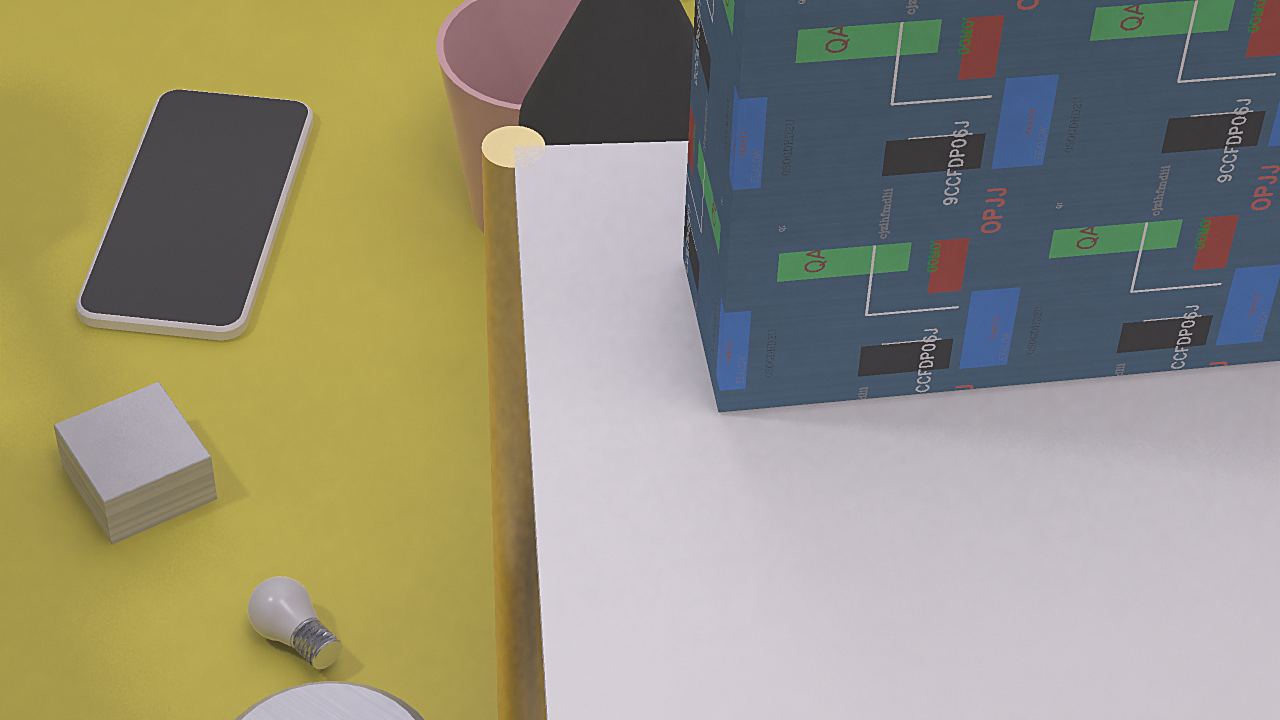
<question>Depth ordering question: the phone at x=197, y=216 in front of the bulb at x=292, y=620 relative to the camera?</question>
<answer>Nope</answer>
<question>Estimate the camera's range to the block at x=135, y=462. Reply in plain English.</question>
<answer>The block at x=135, y=462 sits about 98.4 cm away.</answer>
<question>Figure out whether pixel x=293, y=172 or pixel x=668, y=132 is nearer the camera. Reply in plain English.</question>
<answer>Pixel x=668, y=132, I think.</answer>
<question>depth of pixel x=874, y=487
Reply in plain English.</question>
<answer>Looks like 61.5 cm.</answer>
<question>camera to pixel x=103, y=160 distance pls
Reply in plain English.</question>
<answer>I'd say 114.4 cm.</answer>
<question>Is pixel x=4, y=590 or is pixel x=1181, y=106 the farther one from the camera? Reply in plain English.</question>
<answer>Pixel x=4, y=590, I'd say.</answer>
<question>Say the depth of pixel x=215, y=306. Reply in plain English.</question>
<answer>106.9 cm, roughly.</answer>
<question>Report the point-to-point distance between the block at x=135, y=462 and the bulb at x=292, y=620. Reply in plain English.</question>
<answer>approx 9.8 cm</answer>
